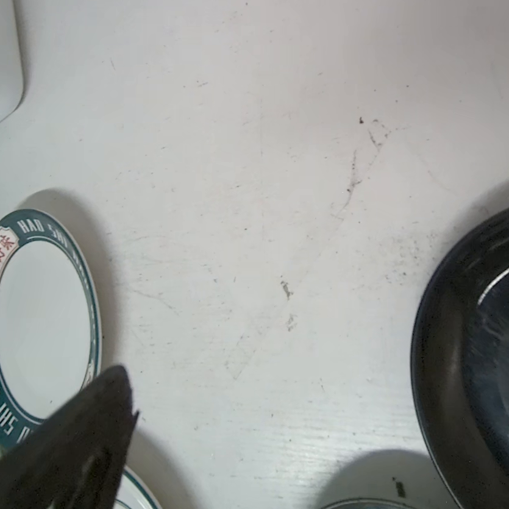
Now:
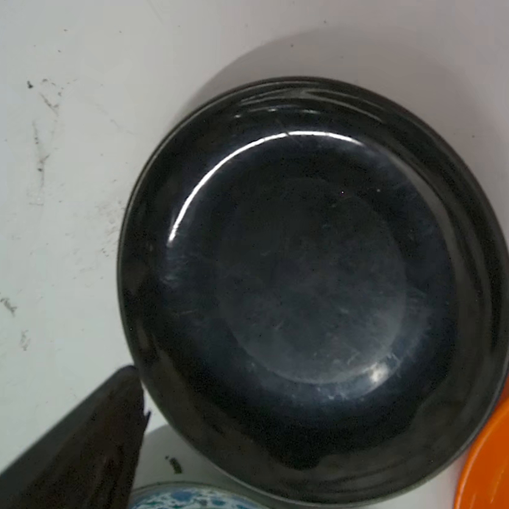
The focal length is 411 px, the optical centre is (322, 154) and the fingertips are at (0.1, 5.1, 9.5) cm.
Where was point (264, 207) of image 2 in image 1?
out of view
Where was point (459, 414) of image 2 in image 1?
out of view
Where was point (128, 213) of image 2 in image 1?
[445, 264]
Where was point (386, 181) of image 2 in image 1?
out of view
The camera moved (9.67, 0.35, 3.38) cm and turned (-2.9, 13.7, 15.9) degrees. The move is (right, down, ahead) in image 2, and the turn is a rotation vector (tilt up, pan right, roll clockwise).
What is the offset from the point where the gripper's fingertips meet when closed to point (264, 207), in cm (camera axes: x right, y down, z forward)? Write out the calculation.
Same point in image 1: out of view, so can't triangulate
Estimated depth ≈ 16.6 cm
Right of the camera = (x - centre x) * depth / focal length = (264 - 322) * 16.6 / 411 = -2.3 cm
Down from the camera = (y - centre y) * depth / focal length = (207 - 154) * 16.6 / 411 = 2.1 cm
From the fingertips = (right, down, depth) - fingertips = (-2.3, 2.1, 16.6) - (0.1, 5.1, 9.5) = (-2.4, -3.0, 7.1) cm
Between the fingers? no
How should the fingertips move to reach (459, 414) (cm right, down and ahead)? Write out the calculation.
Same point in image 1: out of view, so can't triangulate
Estimated depth ≈ 14.4 cm
Right of the camera ≈ 4.8 cm
Down from the camera ≈ 8.5 cm
From the fingertips = (right, down, depth) - fingertips = (4.8, 8.5, 14.4) - (0.1, 5.1, 9.5) = (4.7, 3.4, 4.9) cm
Between the fingers? no
